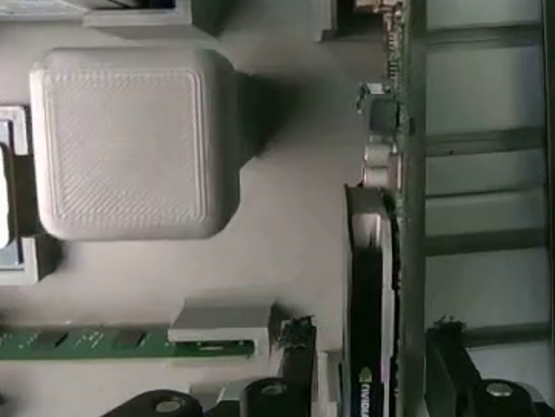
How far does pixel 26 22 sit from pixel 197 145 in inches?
6.64

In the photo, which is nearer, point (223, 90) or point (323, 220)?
point (223, 90)

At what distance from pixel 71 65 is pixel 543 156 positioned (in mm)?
187

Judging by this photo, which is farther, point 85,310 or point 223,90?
point 85,310

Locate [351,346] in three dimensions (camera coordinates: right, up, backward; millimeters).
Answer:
(20, -37, -163)

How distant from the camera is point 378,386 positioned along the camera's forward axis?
0.164m

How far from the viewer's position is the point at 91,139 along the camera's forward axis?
0.294 feet

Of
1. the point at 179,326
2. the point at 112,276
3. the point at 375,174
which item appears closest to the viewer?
the point at 375,174

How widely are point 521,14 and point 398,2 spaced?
9.9 centimetres

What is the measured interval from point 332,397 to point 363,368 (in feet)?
0.183

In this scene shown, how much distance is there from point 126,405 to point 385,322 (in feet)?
0.253

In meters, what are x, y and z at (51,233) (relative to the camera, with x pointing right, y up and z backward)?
(-0.034, -0.004, -0.095)

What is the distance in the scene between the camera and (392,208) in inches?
6.21

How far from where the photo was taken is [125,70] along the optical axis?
8.8cm

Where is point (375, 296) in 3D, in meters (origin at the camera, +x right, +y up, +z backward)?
(0.026, -0.023, -0.158)

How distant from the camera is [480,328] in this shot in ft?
0.794

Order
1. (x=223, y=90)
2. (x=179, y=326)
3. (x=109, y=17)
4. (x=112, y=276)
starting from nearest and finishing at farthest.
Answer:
(x=223, y=90), (x=109, y=17), (x=179, y=326), (x=112, y=276)

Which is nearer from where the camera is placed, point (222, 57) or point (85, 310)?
point (222, 57)

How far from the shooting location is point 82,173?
0.091 metres

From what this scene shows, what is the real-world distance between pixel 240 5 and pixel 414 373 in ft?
0.516

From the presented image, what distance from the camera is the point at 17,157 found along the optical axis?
22.8 centimetres

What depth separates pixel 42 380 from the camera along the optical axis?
253 mm

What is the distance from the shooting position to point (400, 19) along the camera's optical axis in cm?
14.5
